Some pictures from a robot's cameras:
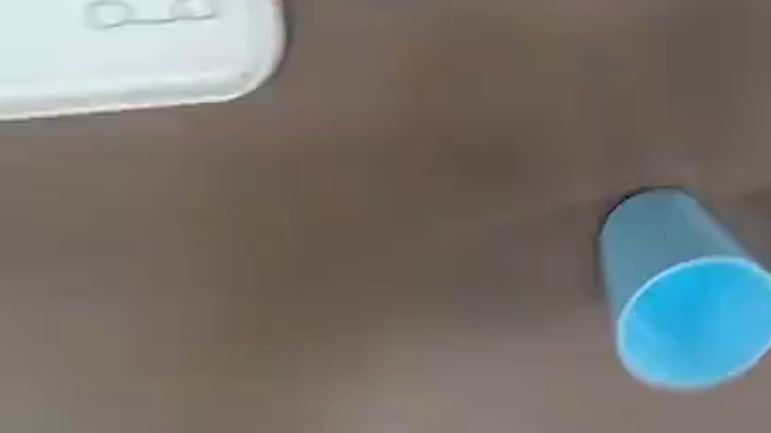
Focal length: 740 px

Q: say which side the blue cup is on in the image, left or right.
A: Right.
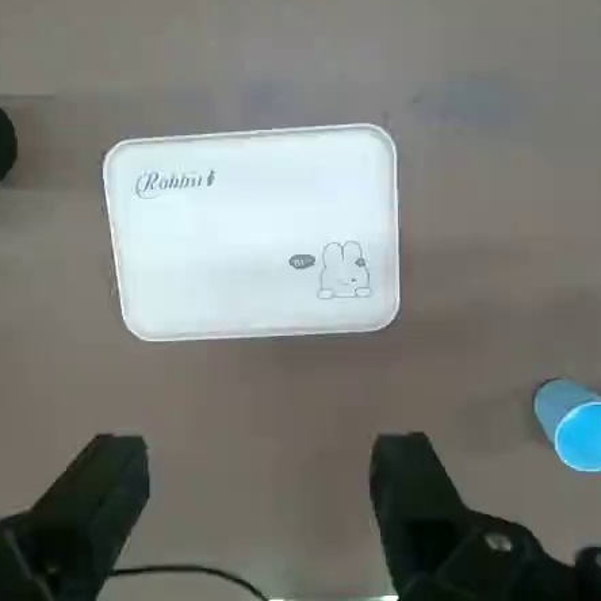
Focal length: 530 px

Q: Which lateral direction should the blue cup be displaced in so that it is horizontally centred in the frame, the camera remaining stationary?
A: Left.
